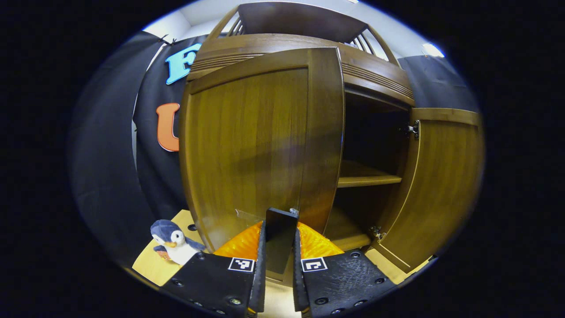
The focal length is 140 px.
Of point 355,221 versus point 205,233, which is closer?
point 205,233

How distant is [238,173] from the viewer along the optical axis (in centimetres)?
17.8

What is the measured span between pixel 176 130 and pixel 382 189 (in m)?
0.98

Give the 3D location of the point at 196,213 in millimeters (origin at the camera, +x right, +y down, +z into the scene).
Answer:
(-194, 138, 256)

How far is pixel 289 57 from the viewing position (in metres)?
0.11

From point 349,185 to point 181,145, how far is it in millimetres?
356

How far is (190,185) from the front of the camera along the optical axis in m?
0.24

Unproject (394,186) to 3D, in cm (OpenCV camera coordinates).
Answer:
(32.9, 8.6, 30.7)

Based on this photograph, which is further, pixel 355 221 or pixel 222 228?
pixel 355 221

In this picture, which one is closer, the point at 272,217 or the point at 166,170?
the point at 272,217

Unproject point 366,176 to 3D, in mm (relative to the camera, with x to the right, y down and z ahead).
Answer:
(219, 45, 315)

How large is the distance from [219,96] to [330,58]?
0.501 feet

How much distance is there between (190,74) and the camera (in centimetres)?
18.9

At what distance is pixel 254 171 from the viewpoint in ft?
0.53

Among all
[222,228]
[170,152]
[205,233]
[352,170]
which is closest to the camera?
[222,228]

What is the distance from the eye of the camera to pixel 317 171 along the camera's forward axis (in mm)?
131

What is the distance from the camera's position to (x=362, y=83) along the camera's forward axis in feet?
0.72

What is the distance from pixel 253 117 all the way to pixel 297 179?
9.0 centimetres

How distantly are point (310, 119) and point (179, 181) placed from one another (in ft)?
2.80

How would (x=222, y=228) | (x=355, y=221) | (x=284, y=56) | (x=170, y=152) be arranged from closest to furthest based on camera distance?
(x=284, y=56), (x=222, y=228), (x=355, y=221), (x=170, y=152)

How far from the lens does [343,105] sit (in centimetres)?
10.7

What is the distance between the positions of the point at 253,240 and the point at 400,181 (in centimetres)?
39.1

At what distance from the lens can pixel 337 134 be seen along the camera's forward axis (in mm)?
116
